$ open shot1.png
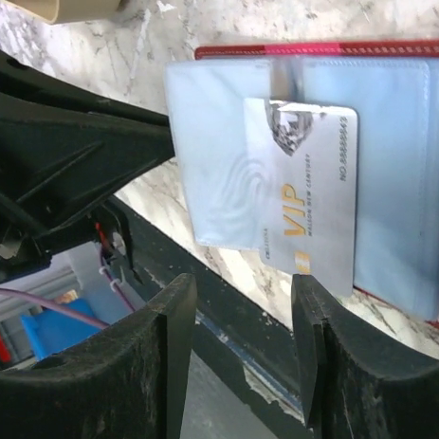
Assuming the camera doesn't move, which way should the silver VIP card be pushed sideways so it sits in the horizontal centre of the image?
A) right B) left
B)

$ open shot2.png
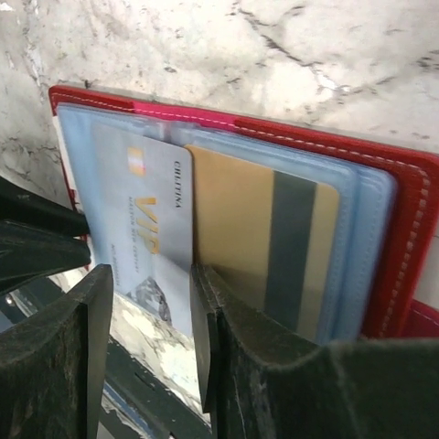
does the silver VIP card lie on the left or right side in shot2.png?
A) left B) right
A)

